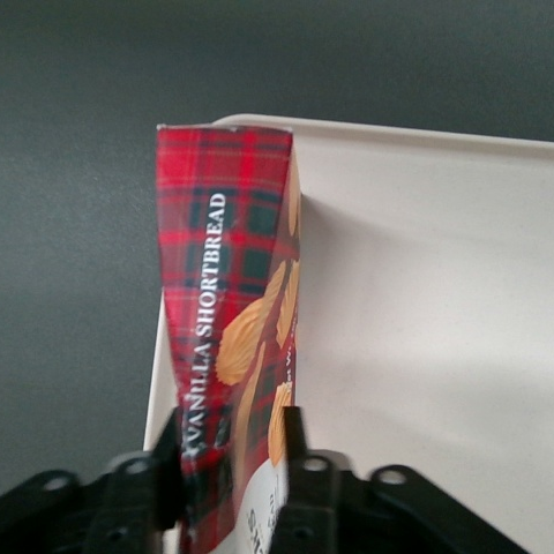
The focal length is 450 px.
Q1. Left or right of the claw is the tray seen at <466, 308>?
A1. Right

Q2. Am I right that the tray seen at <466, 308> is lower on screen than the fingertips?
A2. No

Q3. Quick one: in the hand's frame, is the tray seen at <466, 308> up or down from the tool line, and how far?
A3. Up: 2.9 cm

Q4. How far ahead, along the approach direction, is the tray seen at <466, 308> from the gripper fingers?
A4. 6.4 cm

